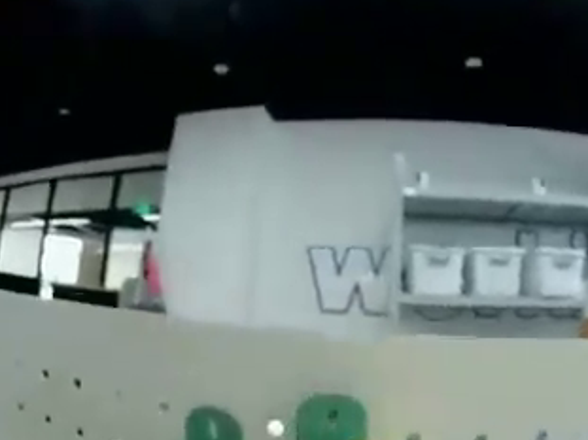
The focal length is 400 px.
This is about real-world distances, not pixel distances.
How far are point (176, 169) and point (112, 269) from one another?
4.727 feet

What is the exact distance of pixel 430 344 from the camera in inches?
5.23

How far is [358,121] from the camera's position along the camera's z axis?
2.961 m

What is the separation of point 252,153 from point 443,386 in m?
2.861

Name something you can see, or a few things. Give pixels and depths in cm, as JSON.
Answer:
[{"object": "green hook assembly", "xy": [331, 418], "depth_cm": 12.7}]

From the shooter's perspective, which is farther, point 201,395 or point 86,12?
point 86,12

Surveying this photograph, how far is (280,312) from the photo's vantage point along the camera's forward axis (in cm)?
271.7

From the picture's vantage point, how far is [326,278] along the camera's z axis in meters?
2.708

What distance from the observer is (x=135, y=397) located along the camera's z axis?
15.4 cm

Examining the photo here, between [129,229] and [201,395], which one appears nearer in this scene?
[201,395]

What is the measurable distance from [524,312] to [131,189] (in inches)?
144.26

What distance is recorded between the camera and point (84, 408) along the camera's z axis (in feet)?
0.522

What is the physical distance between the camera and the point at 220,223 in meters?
2.802

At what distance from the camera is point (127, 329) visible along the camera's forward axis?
0.533 ft

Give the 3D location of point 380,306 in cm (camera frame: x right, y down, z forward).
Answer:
(57.3, 57.3, 256.4)

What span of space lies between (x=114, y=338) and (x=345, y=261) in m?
2.590

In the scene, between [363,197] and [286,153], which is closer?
[363,197]

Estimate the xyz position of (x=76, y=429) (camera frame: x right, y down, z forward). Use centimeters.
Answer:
(-11.1, 10.0, 15.8)
